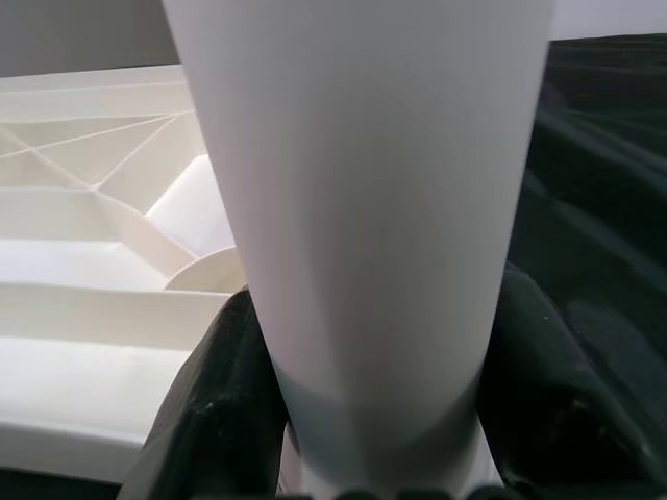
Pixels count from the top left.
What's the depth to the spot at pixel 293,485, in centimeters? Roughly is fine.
8
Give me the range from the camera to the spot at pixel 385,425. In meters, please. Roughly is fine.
0.06
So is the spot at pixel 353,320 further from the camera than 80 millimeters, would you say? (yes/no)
No
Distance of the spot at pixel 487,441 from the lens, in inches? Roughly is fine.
3
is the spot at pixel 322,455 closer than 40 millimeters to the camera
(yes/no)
No
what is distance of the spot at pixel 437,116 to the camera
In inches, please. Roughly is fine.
2
